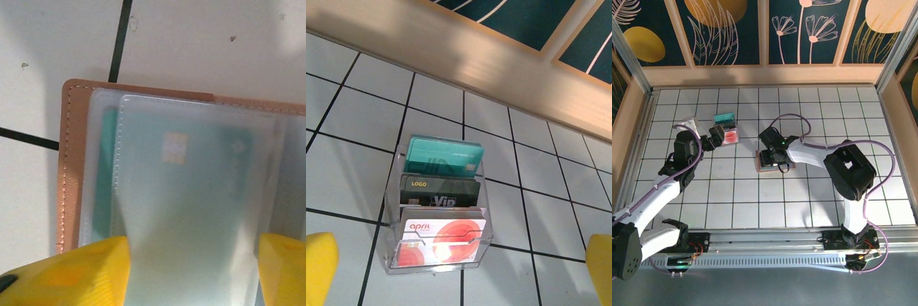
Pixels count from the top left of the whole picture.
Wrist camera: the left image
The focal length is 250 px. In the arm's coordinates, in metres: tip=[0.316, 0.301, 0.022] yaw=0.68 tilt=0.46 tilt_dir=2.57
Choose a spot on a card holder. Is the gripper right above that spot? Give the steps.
Card holder: at (73, 160)
Where the gripper would land: (192, 248)
Error right in the picture ≈ -0.049 m
Error up in the picture ≈ 0.033 m
Picture right, in the arm's axes = (cos(yaw), sin(yaw)) = (cos(0.68), sin(0.68)) = (0.778, 0.629)
Picture up, in the arm's axes = (-sin(yaw), cos(yaw)) = (-0.629, 0.778)
Move = error right * picture right + error up * picture up = -0.049 * (0.778, 0.629) + 0.033 * (-0.629, 0.778) = (-0.059, -0.005) m
Goal = tip + move = (0.316, 0.301) + (-0.059, -0.005) = (0.257, 0.296) m
Distance to move = sqrt((-0.059)^2 + (-0.005)^2) = 0.059 m
Lined up (within 0.02 m)? 0.059 >= 0.02, so no
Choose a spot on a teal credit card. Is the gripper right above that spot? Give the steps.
Teal credit card: at (203, 168)
Where the gripper would land: (192, 248)
Error right in the picture ≈ 0.005 m
Error up in the picture ≈ 0.030 m
Picture right, in the arm's axes = (cos(yaw), sin(yaw)) = (cos(0.68), sin(0.68)) = (0.778, 0.629)
Picture up, in the arm's axes = (-sin(yaw), cos(yaw)) = (-0.629, 0.778)
Move = error right * picture right + error up * picture up = 0.005 * (0.778, 0.629) + 0.030 * (-0.629, 0.778) = (-0.015, 0.026) m
Goal = tip + move = (0.316, 0.301) + (-0.015, 0.026) = (0.301, 0.327) m
Distance to move = sqrt((-0.015)^2 + 0.026^2) = 0.030 m
Lined up (within 0.02 m)? 0.030 >= 0.02, so no
